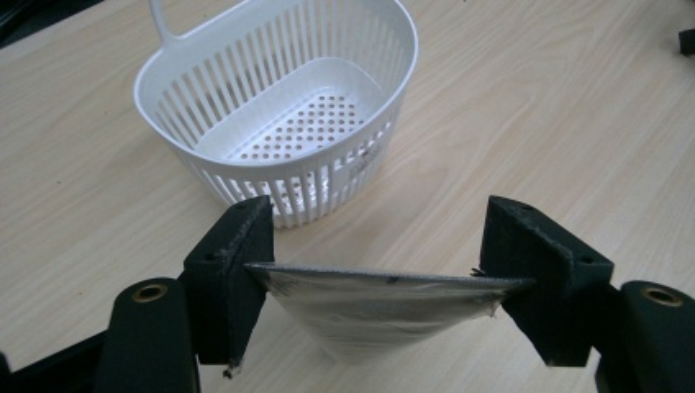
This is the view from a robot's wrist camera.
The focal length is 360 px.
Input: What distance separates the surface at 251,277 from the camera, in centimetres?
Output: 8.3
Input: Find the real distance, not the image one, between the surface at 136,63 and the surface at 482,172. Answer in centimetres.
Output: 32.0
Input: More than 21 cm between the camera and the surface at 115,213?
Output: yes
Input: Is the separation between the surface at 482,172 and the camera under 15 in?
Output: yes
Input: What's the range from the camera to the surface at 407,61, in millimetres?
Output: 215
